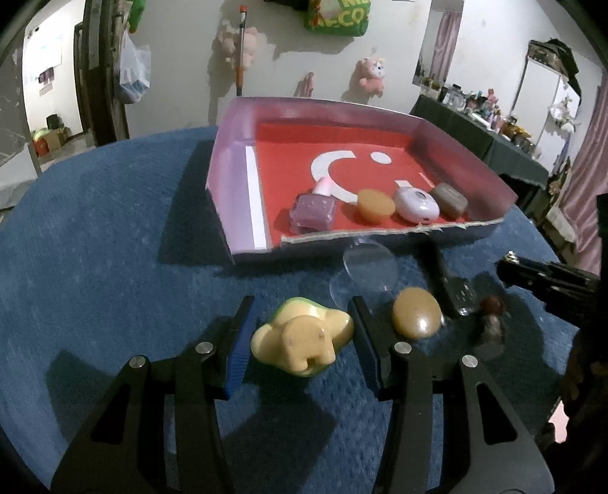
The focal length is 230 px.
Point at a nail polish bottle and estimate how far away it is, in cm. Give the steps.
Position in the image: (314, 213)
Endpoints: (291, 208), (336, 202)
Size in the image = √((336 − 291)² + (208 − 202)²) = 45 px
Real size ≈ 3.8 cm
Distance = focal length × real size / size in the image = 230 × 3.8 / 45 = 19.4 cm
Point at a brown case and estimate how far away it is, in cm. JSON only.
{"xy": [450, 196], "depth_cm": 23.9}
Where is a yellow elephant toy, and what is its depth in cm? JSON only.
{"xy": [300, 340], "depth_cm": 9.1}
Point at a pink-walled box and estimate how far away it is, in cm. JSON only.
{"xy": [236, 190], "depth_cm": 22.3}
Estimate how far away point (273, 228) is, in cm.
19.2
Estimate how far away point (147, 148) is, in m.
0.281
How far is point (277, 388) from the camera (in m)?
0.110
